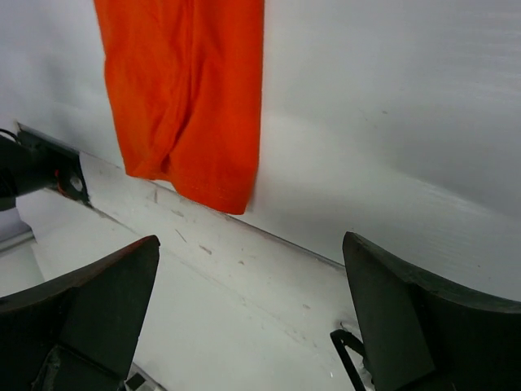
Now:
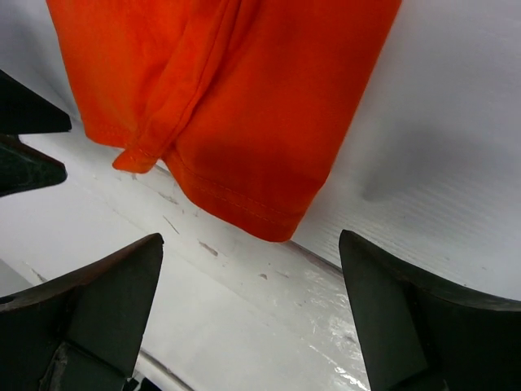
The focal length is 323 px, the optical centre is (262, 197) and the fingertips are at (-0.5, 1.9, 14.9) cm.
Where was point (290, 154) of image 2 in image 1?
[230, 154]
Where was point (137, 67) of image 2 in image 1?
[149, 119]
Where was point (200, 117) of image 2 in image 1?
[180, 140]
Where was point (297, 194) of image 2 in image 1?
[238, 178]
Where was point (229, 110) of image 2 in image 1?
[194, 132]
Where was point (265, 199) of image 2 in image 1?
[219, 184]
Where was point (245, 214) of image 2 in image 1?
[209, 196]
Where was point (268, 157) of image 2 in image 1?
[218, 158]
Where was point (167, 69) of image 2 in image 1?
[164, 117]
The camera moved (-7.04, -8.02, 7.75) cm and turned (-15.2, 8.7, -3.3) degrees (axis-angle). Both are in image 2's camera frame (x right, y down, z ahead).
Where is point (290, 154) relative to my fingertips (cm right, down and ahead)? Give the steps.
Match in image 1: (230, 154)
Lens distortion: small
Corrected for the turn = (230, 154) rotated by (15.2, -8.7, 3.3) degrees = (180, 55)
Shift in x = 180 − 290 = -110 px
Pixels from centre = 180 − 262 = -82 px
Depth = (focal length × move right − pixels from centre × move ahead) / shift = (323 × (-7.04) − (-82) × 7.75) / (-110) = (-2273.92 − (-635.5)) / (-110) = -1638.42 / (-110) = 14.9 cm
Right of the camera = (x − centre x) × depth / focal length = (290 − 262) × 14.9 / 323 = 1.3 cm
Down from the camera = (y − centre y) × depth / focal length = (154 − 197) × 14.9 / 323 = -2.0 cm
From the fingertips = (right, down, depth) − fingertips = (1.3, -2.0, 14.9) − (-0.5, 1.9, 14.9) = (1.8, -3.9, 0.0) cm
Between the fingers? no
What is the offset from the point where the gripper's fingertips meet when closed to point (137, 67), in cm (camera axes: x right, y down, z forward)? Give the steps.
Match in image 1: (149, 119)
Lens distortion: small
Corrected for the turn = (149, 119) rotated by (15.2, -8.7, 3.3) degrees = (81, 0)
Shift in y = 0 − 67 = -67 px
Pixels from centre = 0 − 197 = -197 px
Depth = (focal length × move down − pixels from centre × move ahead) / shift = (323 × (-8.02) − (-197) × 7.75) / (-67) = (-2590.46 − (-1526.75)) / (-67) = -1063.71 / (-67) = 15.9 cm
Right of the camera ≈ -6.2 cm
Down from the camera ≈ -6.5 cm
From the fingertips = (right, down, depth) − fingertips = (-6.2, -6.5, 15.9) − (-0.5, 1.9, 14.9) = (-5.7, -8.4, 1.0) cm
Between the fingers? no
